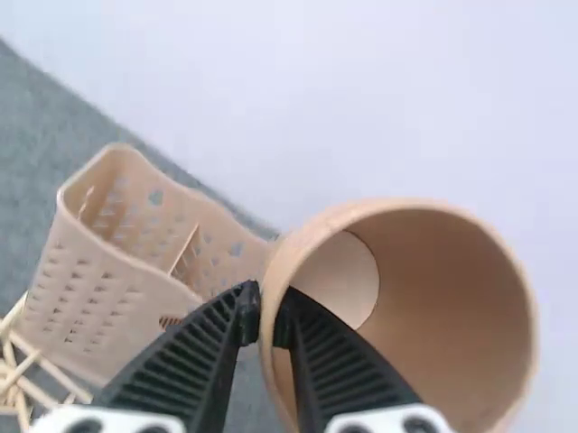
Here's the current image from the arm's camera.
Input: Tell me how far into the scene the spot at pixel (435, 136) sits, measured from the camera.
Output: 462 millimetres.
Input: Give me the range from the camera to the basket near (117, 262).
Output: 229 millimetres.
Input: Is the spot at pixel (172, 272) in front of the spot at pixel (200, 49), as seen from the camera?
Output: Yes.
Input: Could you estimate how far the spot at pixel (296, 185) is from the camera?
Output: 531 millimetres.
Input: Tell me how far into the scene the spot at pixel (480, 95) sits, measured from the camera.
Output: 426 millimetres.
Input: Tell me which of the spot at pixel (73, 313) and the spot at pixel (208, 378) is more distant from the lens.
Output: The spot at pixel (73, 313).
